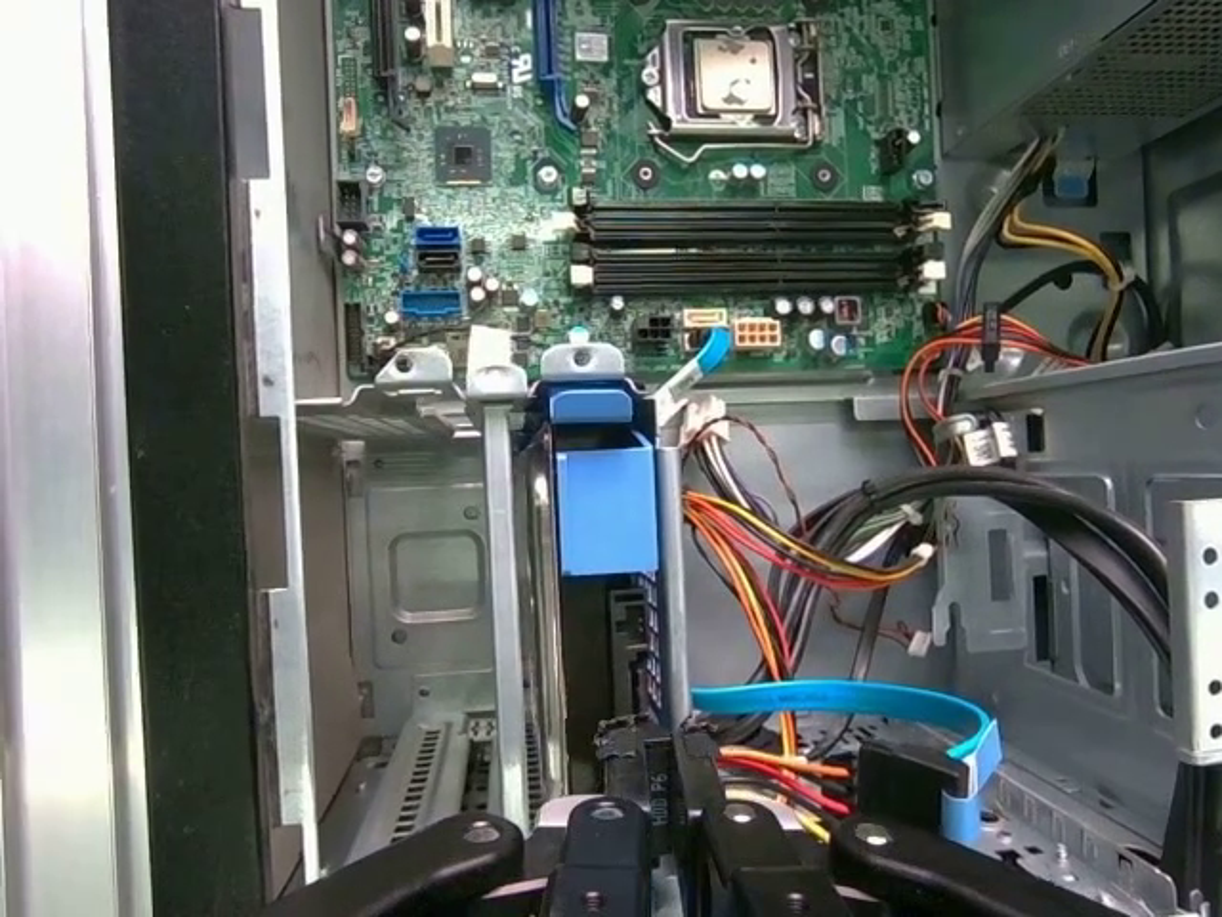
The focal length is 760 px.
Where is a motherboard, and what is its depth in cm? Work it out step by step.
Pixel: (631, 172)
Edges: (336, 190), (934, 184)
Apparent size = √((934 − 336)² + (190 − 184)²) = 598 px
True size ≈ 24.6 cm
Distance = focal length × true size / apparent size = 760 × 24.6 / 598 = 31.3 cm
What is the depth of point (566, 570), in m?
0.160
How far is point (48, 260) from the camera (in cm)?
12.8
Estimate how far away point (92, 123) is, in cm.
13.1
